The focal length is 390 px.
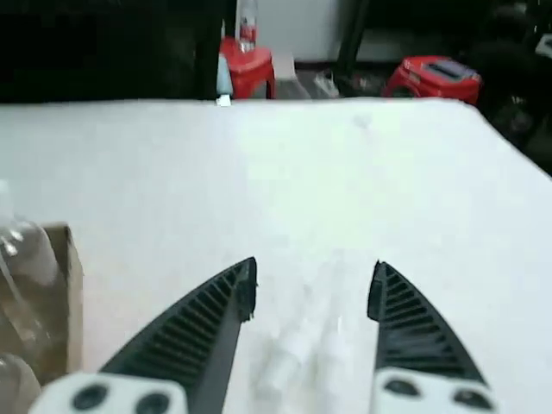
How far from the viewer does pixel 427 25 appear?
6.367 ft

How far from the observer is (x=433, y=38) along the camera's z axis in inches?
81.69

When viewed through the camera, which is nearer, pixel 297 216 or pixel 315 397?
pixel 315 397

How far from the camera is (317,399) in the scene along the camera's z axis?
25.5cm

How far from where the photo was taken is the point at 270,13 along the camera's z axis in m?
1.862

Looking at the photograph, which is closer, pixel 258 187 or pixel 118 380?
pixel 118 380

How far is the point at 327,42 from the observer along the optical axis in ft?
6.615

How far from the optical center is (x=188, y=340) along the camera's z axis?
0.093 meters

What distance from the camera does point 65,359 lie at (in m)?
0.251

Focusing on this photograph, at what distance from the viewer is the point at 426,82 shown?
55.26 inches

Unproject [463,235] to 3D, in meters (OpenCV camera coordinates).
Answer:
(0.178, 0.028, 0.387)

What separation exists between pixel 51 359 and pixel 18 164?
21.9cm

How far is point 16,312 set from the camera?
10.35 inches

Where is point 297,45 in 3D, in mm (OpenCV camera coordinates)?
(71, -832, 2001)

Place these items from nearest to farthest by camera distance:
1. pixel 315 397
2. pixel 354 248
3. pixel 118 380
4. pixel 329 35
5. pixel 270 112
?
pixel 118 380, pixel 315 397, pixel 354 248, pixel 270 112, pixel 329 35

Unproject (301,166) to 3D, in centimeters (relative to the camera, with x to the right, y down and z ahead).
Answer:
(1.9, -4.6, 43.2)

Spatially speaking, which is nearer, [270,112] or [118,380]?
[118,380]

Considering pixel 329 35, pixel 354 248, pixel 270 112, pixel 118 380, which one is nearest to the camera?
pixel 118 380

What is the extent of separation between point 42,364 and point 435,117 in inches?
20.93

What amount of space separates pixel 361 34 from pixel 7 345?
193.7 cm

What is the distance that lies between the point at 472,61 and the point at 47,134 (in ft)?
5.458

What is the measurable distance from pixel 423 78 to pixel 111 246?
1.360 m

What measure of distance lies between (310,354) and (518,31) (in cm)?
176.5
